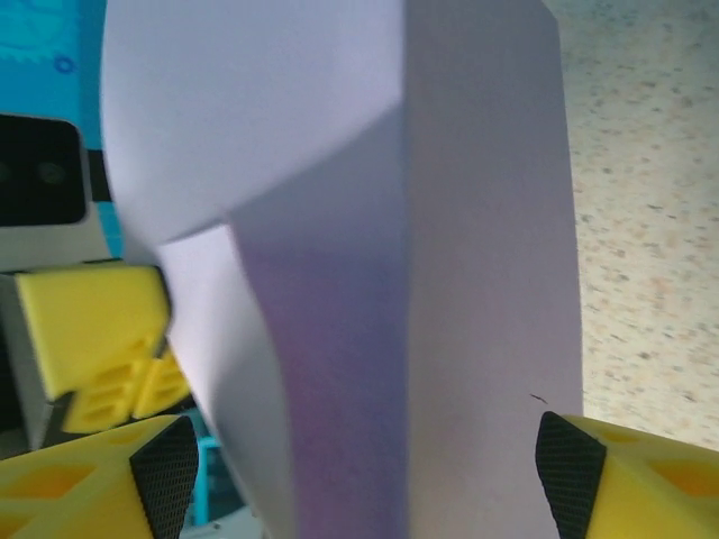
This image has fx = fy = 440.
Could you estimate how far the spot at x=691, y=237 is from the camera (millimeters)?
176

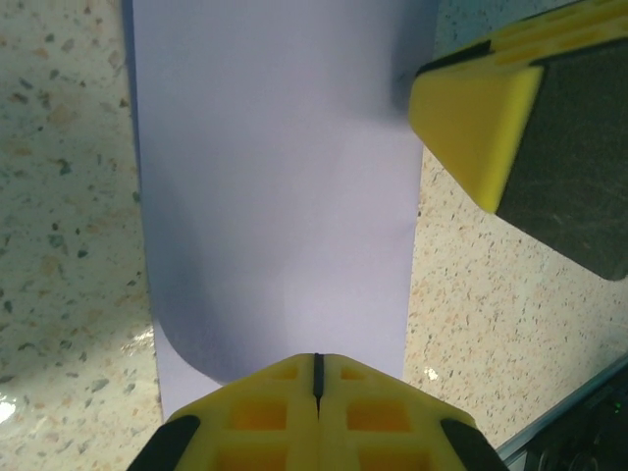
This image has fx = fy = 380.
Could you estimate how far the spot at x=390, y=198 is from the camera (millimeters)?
146

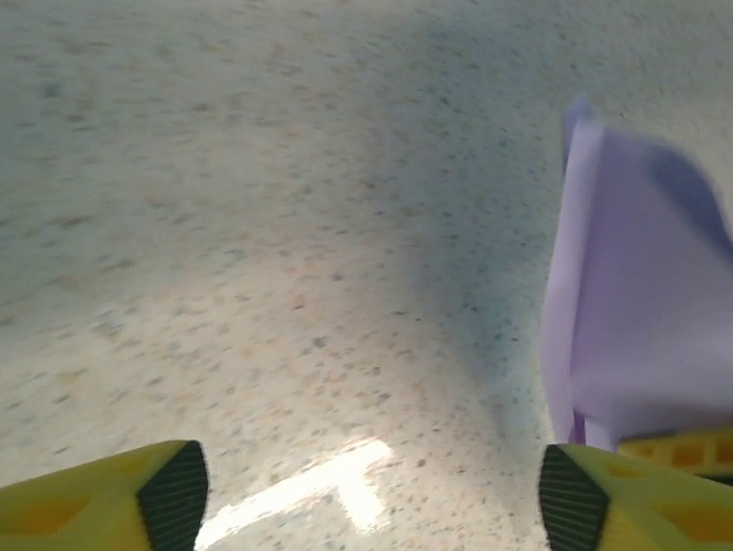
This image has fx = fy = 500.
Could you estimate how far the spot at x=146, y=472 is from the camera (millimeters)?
74

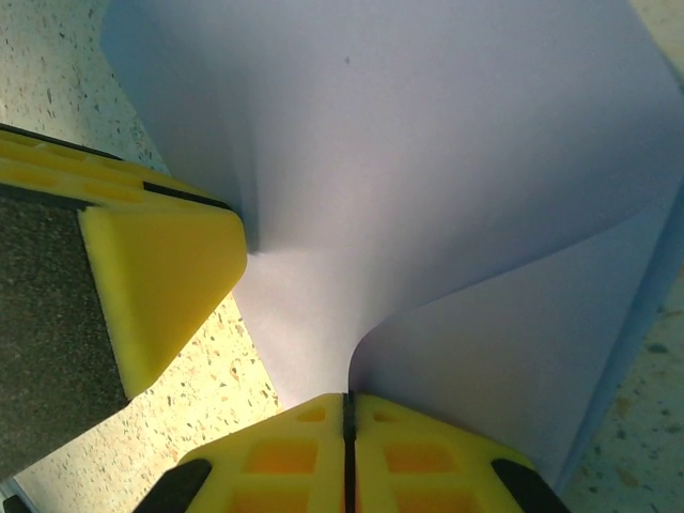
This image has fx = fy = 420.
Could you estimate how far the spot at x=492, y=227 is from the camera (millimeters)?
68

